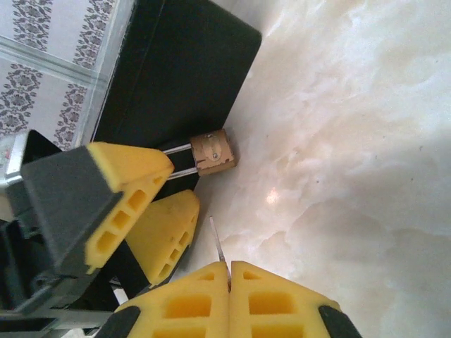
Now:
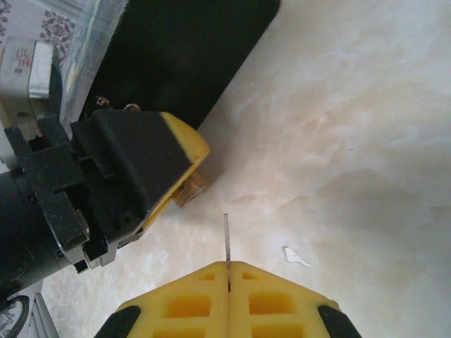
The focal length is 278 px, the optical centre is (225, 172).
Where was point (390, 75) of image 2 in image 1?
[343, 109]
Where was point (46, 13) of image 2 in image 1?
[69, 85]
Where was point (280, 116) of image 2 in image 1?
[257, 156]
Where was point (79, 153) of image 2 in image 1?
moved
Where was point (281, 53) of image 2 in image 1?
[255, 99]
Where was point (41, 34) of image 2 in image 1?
[62, 103]
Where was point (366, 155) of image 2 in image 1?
[331, 186]
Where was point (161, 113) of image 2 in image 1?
moved
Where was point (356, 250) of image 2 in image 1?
[332, 282]
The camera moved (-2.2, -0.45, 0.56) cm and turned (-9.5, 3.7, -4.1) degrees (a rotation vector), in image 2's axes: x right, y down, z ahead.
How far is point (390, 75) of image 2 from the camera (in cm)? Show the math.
Match in image 1: (343, 109)
Lens distortion: small
Without the rotation = (343, 109) rotated by (9.5, -3.7, 4.1) degrees = (334, 69)
Disparity in x = 334 - 390 = -56 px
Pixels from centre = 334 - 225 = 109 px
Depth = (focal length × move right - pixels from centre × move ahead) / disparity = (278 × (-2.2) - 109 × 0.56) / (-56) = (-611.6 - 61.04) / (-56) = -672.64 / (-56) = 12.0 cm
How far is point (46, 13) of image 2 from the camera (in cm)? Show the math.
Match in image 1: (69, 85)
Lens distortion: small
Without the rotation = (69, 85) rotated by (9.5, -3.7, 4.1) degrees = (41, 13)
Disparity in x = 41 - 46 = -5 px, too small to triangulate
Estimated depth ≈ 69.7 cm
